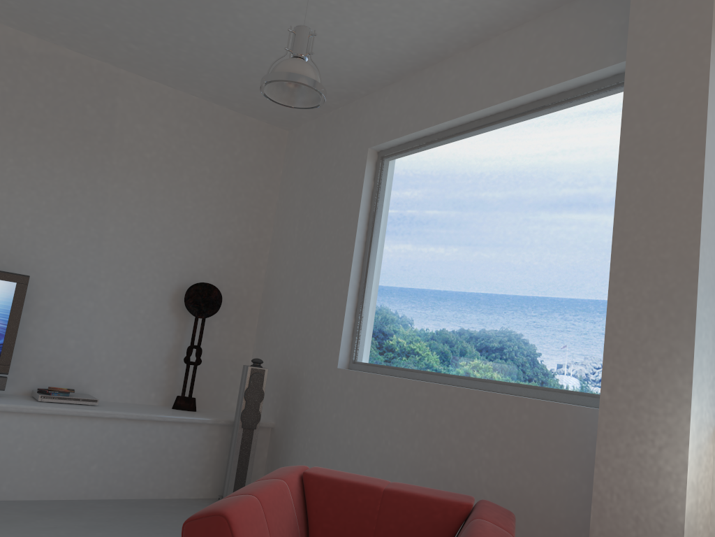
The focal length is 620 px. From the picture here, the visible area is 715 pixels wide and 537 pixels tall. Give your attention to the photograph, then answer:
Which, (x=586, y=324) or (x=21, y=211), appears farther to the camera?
(x=21, y=211)

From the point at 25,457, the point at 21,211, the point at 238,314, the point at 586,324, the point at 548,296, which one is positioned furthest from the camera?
the point at 238,314

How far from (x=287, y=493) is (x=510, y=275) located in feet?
6.20

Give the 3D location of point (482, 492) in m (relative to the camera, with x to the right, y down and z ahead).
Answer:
(0.69, 1.24, 3.44)

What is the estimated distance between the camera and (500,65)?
4.01 meters

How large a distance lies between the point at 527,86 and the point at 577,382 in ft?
5.89

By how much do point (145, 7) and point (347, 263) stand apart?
237 centimetres

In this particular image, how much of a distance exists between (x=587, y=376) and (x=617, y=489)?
27.6 inches

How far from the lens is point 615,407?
8.85 ft

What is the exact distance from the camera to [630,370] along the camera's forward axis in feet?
8.78

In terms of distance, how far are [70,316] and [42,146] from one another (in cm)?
140

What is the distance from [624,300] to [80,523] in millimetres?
3562

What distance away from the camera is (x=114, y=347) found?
5.30 meters

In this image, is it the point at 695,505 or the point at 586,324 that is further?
the point at 586,324

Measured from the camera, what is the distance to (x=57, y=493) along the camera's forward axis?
4.46m

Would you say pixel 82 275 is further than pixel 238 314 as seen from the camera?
No

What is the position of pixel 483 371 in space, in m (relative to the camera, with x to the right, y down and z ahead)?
(0.77, 0.63, 3.78)

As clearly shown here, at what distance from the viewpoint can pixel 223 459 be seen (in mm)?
5195

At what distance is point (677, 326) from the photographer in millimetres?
2550

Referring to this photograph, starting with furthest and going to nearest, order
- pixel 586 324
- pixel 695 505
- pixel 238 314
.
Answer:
pixel 238 314 → pixel 586 324 → pixel 695 505

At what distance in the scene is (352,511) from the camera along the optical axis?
2707 millimetres

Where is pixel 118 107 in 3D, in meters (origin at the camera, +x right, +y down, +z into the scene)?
(-2.09, -1.40, 5.40)

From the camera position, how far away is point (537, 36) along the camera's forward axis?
3.80 metres
